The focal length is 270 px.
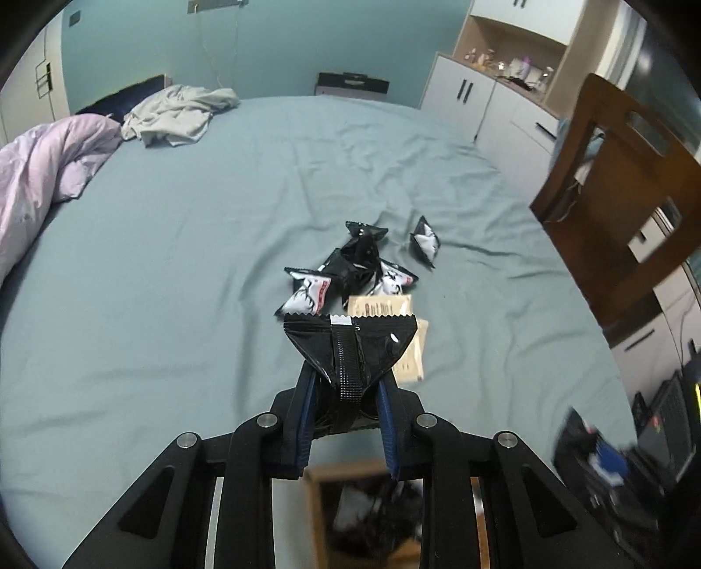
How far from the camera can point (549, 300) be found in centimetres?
38.4

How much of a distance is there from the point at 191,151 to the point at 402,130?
1.731ft

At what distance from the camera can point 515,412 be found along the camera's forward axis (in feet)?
0.90

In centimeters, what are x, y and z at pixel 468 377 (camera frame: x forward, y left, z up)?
(28.9, -14.3, -9.4)

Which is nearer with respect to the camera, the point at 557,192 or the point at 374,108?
the point at 557,192

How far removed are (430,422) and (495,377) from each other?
28.0 cm

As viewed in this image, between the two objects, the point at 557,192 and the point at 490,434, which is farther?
the point at 557,192

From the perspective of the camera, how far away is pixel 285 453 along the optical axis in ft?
0.22

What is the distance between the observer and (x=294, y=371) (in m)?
0.26

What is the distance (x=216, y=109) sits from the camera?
0.53 meters

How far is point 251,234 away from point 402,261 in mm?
205

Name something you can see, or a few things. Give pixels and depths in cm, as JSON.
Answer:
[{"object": "bed", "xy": [175, 263], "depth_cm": 29.3}, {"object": "black packet", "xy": [351, 350], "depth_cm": 10.4}]

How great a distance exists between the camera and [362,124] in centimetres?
59.0

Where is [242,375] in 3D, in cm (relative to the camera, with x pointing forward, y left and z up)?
(24.5, 10.4, -7.6)

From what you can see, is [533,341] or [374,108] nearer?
[533,341]

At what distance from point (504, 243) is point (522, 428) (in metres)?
0.32

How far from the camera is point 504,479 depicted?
49 millimetres

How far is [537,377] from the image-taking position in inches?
11.92
